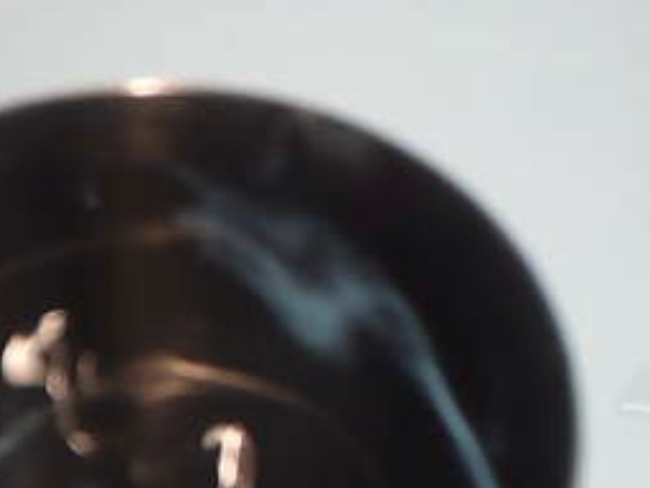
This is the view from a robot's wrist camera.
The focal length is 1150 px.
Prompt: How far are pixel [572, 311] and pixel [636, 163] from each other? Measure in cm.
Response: 5.2

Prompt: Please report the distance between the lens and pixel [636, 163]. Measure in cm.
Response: 28.6

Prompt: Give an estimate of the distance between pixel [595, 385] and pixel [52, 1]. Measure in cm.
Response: 17.7

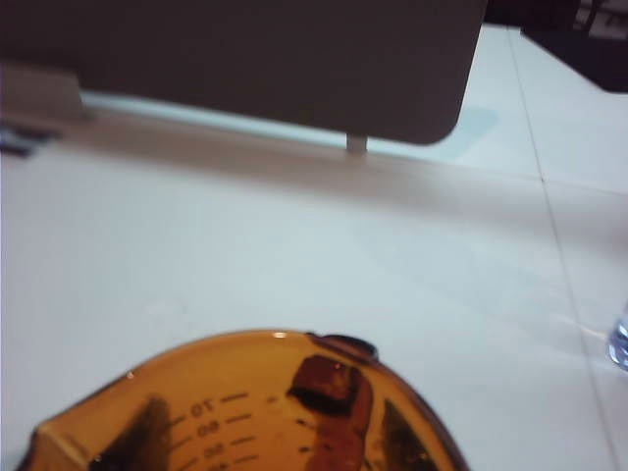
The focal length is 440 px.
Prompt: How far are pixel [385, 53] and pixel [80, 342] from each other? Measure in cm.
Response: 35.0

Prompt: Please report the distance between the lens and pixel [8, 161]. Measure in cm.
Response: 45.8

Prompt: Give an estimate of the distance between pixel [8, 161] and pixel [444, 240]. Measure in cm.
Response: 44.0

